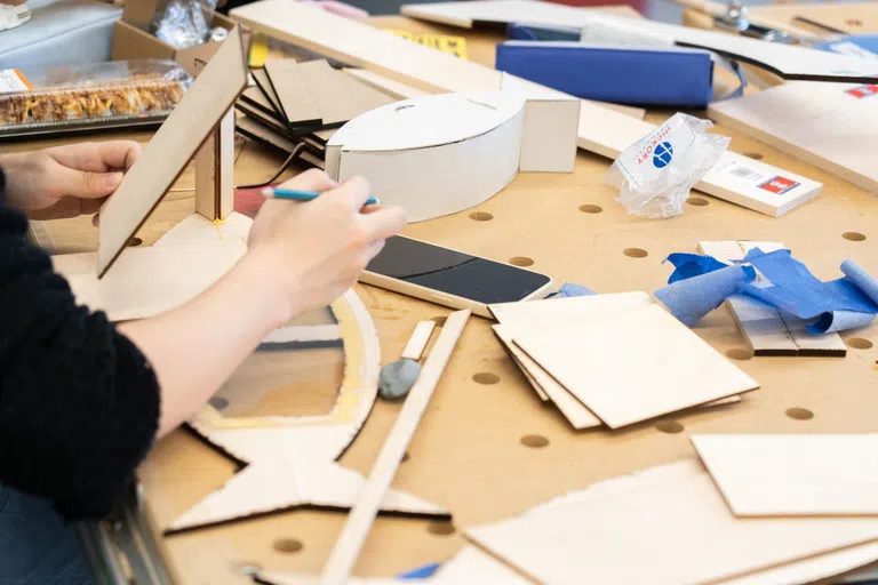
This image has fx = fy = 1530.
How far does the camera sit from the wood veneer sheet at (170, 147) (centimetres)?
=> Around 128 centimeters.
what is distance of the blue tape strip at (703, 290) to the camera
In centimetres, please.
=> Around 140 centimeters.
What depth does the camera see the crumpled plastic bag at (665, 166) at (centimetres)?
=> Around 164 centimeters.
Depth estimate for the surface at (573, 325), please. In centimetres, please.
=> Around 135 centimeters.
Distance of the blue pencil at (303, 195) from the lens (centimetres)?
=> Around 125 centimeters.
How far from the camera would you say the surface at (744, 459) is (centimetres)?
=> Around 121 centimeters.
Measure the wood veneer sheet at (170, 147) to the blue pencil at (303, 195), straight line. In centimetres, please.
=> Around 12 centimeters.
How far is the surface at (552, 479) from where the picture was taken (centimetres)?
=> Around 120 centimeters.
